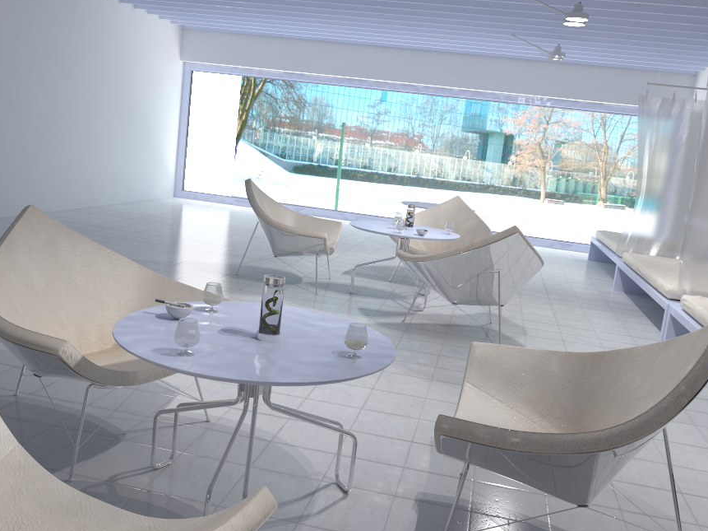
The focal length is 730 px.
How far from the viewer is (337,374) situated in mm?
1886

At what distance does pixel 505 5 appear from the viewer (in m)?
6.57

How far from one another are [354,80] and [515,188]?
3225mm

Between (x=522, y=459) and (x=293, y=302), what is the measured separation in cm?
330

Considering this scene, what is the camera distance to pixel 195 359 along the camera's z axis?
1871 millimetres

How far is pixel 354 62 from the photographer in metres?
10.1

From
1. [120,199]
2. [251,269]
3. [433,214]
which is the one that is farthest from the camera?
[120,199]

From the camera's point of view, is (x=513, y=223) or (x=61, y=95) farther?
(x=513, y=223)

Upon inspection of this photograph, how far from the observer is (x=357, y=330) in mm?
2021

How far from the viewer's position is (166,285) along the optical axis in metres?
2.94

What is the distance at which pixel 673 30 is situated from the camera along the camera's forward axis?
6.65 meters

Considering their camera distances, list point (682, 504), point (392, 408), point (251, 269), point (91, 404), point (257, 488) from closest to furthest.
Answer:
point (257, 488)
point (682, 504)
point (91, 404)
point (392, 408)
point (251, 269)

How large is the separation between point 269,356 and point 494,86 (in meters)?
8.47

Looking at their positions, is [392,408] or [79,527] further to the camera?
[392,408]

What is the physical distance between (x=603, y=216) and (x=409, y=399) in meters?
8.96

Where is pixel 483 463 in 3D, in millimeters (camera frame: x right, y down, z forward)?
(338, 517, 1919)

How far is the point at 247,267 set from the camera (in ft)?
19.9

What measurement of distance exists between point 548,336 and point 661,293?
41.9 inches

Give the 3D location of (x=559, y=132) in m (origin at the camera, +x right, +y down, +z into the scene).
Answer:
(3.20, -2.06, 11.35)

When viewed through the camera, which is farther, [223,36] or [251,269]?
[223,36]

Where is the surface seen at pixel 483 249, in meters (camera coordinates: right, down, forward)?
(0.76, -0.10, 4.24)

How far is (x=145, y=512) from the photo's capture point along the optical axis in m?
2.13

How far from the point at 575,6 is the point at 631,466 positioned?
3879 mm
